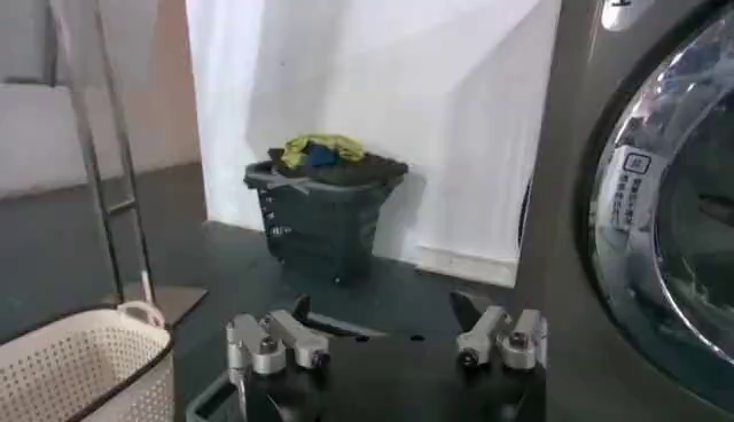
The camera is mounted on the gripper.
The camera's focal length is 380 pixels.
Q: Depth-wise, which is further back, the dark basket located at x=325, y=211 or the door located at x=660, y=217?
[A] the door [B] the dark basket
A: B
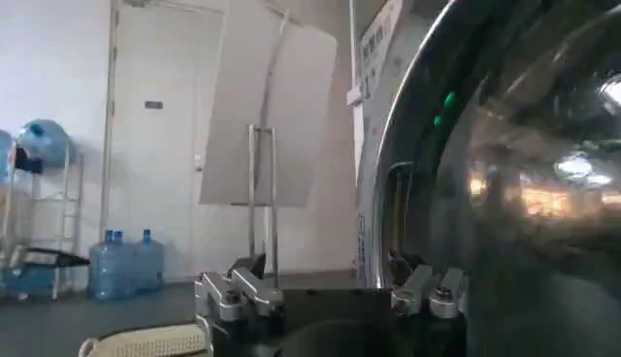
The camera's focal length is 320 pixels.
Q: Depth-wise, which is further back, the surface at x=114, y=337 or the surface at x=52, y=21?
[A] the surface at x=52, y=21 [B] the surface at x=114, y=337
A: A
